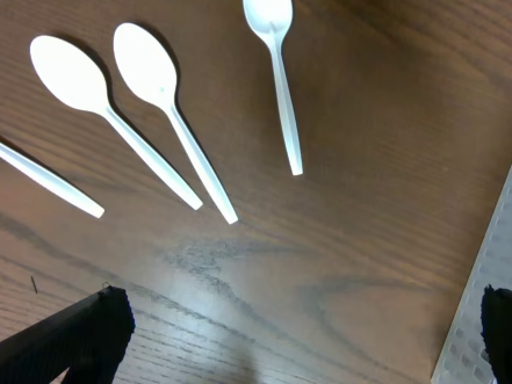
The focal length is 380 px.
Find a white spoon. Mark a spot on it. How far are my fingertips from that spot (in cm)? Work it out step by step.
Where the fingertips would meet: at (298, 309), depth ≈ 9.5 cm
White spoon: at (143, 59), depth ≈ 28.4 cm
Forward = object depth - fingertip depth = 28.4 - 9.5 = 18.9 cm
Right of the fingertips ≈ -11.9 cm
Down from the fingertips ≈ -12.2 cm
Distance = sqrt(forward^2 + right^2 + down^2) = sqrt(18.9^2 + (-11.9)^2 + (-12.2)^2) = 25.4 cm
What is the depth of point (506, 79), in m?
0.320
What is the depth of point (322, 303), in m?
0.303
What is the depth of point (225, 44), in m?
0.298
